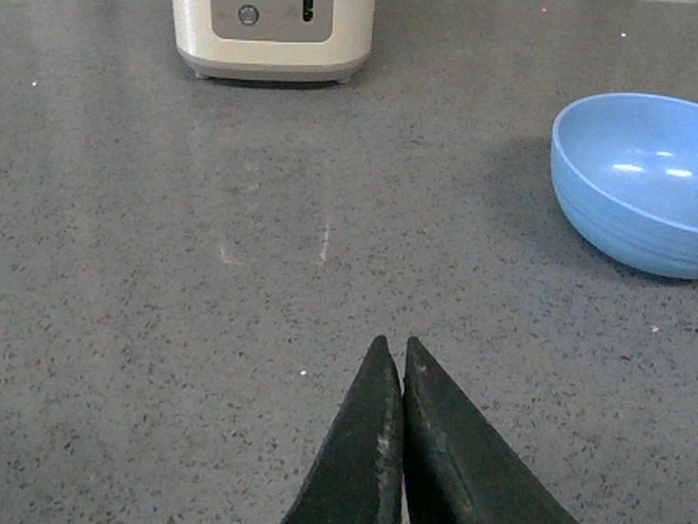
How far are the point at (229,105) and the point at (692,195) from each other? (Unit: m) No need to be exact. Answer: 0.34 m
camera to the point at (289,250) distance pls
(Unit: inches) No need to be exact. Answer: 15 in
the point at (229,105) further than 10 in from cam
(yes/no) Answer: yes
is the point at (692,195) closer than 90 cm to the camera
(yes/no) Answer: yes
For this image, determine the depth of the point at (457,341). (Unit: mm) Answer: 330 mm
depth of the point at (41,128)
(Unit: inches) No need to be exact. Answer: 19 in
